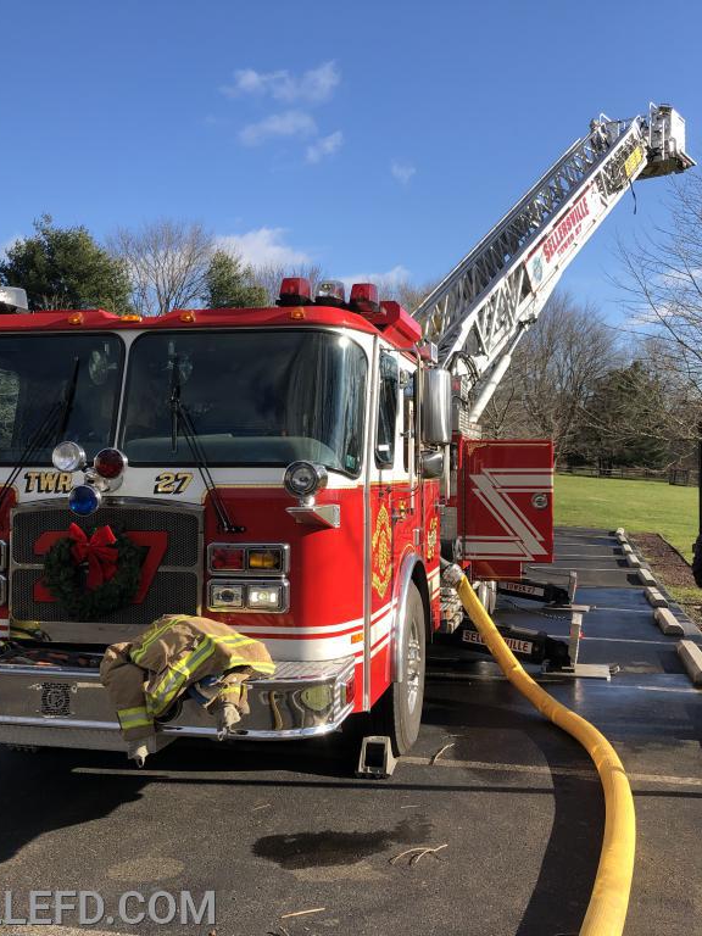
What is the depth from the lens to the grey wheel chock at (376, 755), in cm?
472.7
